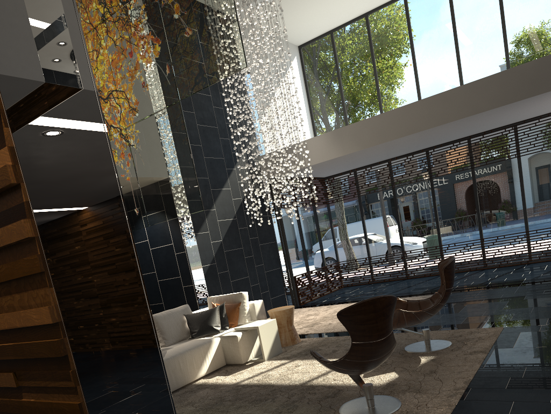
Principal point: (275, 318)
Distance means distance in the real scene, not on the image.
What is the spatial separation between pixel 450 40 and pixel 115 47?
9.15m

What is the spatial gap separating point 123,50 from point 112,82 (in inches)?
7.4

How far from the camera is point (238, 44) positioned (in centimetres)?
215

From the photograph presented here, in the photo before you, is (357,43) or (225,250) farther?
(357,43)

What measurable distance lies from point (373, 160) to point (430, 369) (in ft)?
24.0

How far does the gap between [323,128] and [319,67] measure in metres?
1.36

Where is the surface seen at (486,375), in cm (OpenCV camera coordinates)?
(176, 48, 387)

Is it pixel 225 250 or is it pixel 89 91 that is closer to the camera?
pixel 89 91

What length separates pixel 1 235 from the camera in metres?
1.29

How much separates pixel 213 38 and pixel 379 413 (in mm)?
2653

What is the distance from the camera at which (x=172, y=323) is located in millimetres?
6068

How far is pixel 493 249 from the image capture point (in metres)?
9.83

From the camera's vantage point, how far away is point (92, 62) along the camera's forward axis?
269 cm

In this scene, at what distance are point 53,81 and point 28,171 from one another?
0.29 meters

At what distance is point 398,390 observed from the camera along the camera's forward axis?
3.94 m

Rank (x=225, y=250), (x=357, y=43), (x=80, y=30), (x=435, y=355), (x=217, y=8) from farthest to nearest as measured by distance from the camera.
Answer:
(x=357, y=43) → (x=225, y=250) → (x=435, y=355) → (x=217, y=8) → (x=80, y=30)

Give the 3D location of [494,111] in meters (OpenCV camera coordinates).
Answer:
(3.53, -3.34, 7.50)

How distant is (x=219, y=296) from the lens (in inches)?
262

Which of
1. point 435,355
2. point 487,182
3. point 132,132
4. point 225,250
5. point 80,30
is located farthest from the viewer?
point 487,182

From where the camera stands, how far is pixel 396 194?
423 inches

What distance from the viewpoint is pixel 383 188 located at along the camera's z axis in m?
10.9

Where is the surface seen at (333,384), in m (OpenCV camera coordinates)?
(0.56, 0.62, 4.43)
